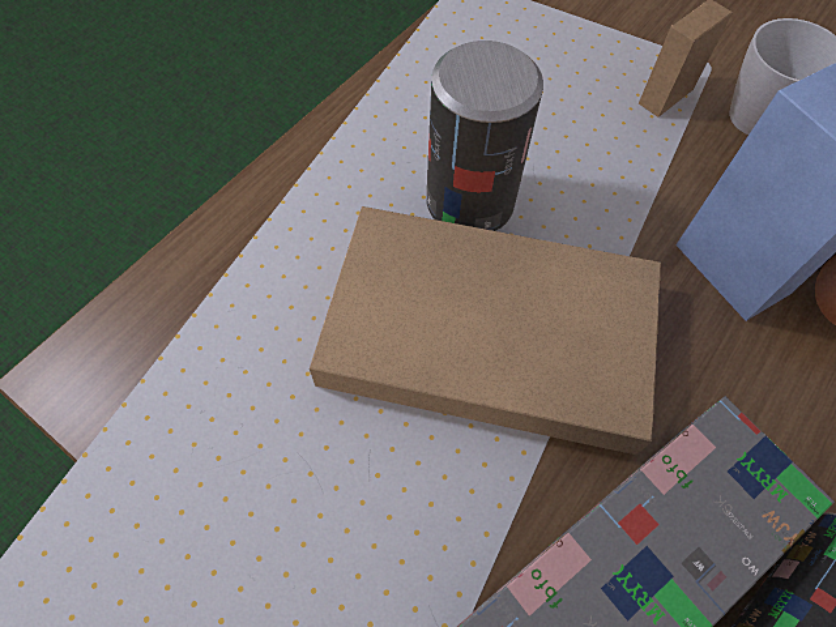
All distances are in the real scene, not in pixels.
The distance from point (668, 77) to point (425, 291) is 0.266 m.
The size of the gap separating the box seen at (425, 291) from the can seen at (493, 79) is 0.009 m.
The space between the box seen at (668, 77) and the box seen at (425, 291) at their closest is 0.163 m.
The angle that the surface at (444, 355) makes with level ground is 0 deg.
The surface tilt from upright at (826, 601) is 70 deg.
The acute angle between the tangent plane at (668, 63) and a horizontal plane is 90 deg.
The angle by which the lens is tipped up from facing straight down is 28 deg.
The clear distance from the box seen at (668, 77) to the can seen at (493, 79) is 0.145 m.
